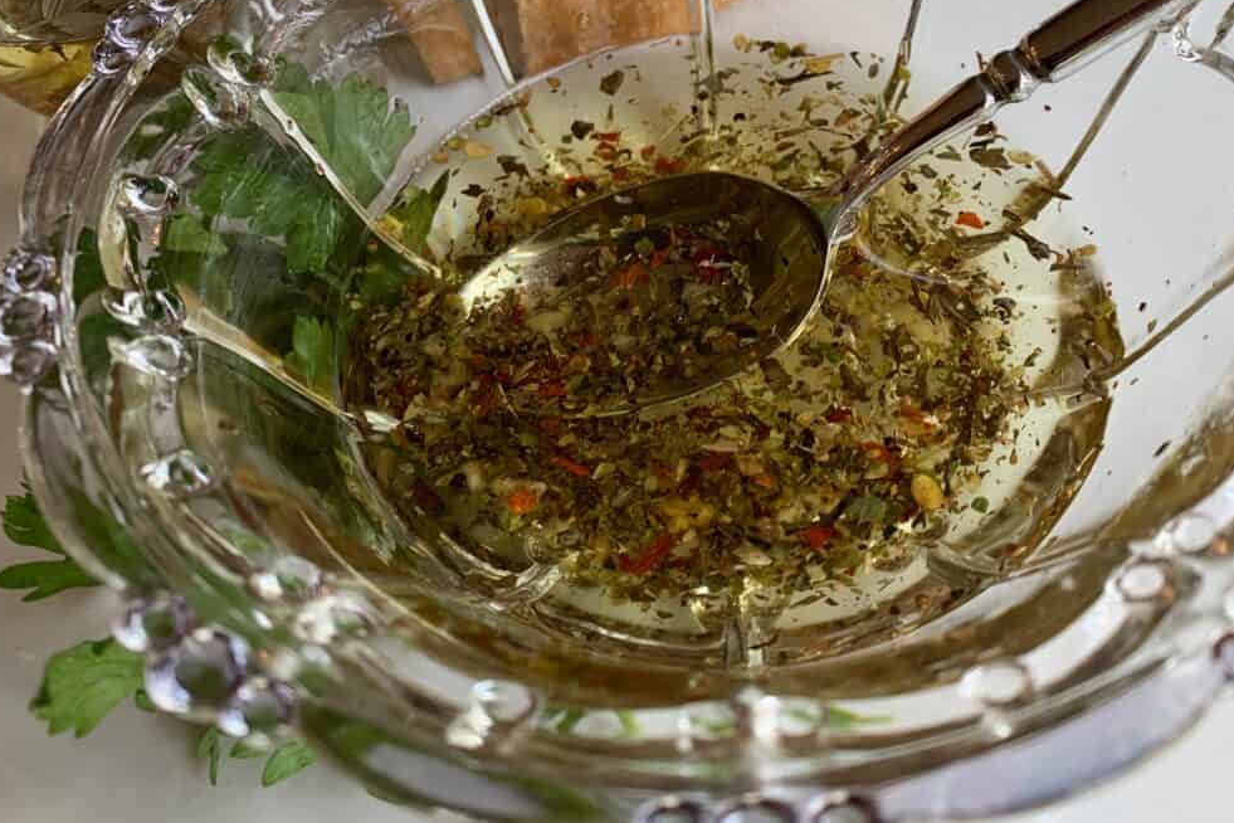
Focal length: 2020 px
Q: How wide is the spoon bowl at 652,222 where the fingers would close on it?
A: 1.2 inches
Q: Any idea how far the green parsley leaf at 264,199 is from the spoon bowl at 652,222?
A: 2.3 inches
